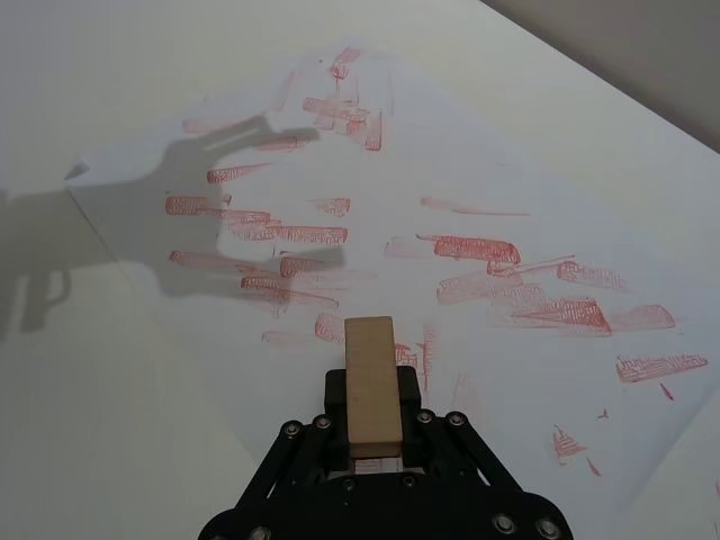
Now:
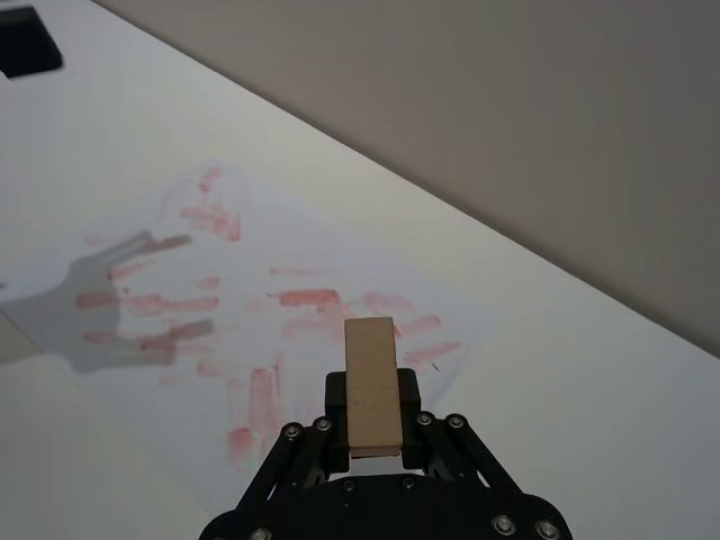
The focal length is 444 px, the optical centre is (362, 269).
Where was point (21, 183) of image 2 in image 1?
[112, 41]
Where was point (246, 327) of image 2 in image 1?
[385, 279]
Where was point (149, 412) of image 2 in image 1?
[246, 375]
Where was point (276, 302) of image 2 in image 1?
[428, 248]
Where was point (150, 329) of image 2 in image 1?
[255, 258]
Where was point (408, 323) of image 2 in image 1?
[622, 311]
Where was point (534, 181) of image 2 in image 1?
out of view
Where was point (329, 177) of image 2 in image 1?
[511, 77]
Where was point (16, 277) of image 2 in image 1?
[97, 162]
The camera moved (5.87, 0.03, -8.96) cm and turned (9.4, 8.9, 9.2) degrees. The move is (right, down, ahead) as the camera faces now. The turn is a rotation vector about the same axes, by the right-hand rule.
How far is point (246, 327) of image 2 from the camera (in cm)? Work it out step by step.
Same point in image 1: (385, 279)
Lens distortion: small
Without the rotation = (385, 279) rotated by (-9.4, -8.9, -9.2) degrees = (323, 355)
Shift in x = 323 − 246 = 77 px
Pixels from centre = 323 − 362 = -39 px
Depth = (focal length × move right − pixels from centre × move ahead) ÷ shift = (444 × 5.87 − (-39) × (-8.96)) ÷ 77 = (2606.28 − 349.44) ÷ 77 = 2256.84 ÷ 77 = 29.3 cm
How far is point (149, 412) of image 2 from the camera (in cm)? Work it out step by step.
Same point in image 1: (246, 375)
Lens distortion: small
Without the rotation = (246, 375) rotated by (-9.4, -8.9, -9.2) degrees = (186, 490)
Shift in y = 490 − 412 = 78 px
Pixels from centre = 490 − 269 = 221 px
Depth = (focal length × move down − pixels from centre × move ahead) ÷ shift = (444 × 0.03 − 221 × (-8.96)) ÷ 78 = (13.32 − (-1980.16)) ÷ 78 = 1993.48 ÷ 78 = 25.6 cm
